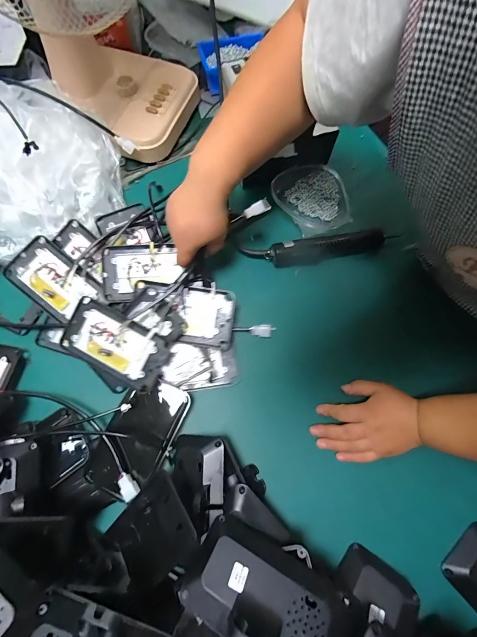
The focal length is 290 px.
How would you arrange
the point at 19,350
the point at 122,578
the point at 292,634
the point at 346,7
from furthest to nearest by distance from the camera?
the point at 19,350 → the point at 122,578 → the point at 292,634 → the point at 346,7

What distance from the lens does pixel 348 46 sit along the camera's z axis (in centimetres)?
25.5

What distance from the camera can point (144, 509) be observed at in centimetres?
36.7

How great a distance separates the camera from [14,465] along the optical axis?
14.41 inches

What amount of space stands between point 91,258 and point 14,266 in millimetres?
118

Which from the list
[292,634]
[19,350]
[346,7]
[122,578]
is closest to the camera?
[346,7]

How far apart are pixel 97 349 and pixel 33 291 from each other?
0.145 metres

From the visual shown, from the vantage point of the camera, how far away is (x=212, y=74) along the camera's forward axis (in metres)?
0.602

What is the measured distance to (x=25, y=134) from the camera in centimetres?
41.8

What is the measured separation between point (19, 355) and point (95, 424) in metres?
0.168

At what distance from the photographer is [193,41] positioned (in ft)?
2.248

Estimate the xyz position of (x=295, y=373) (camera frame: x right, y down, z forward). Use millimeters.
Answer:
(92, 88, 458)

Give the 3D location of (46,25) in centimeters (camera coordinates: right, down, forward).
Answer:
(-25.7, -39.2, 38.3)

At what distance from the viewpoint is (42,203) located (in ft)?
1.481

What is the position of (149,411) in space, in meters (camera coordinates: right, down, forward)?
(-0.134, 0.139, 0.429)

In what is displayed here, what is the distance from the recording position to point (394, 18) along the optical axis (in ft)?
0.726

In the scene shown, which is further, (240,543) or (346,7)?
(240,543)

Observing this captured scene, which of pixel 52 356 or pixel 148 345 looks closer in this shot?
pixel 148 345

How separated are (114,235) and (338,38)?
0.375m

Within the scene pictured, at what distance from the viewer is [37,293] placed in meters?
0.447

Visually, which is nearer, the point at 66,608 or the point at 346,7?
the point at 346,7

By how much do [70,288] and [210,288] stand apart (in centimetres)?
22.3

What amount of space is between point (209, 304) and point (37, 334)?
0.286 metres
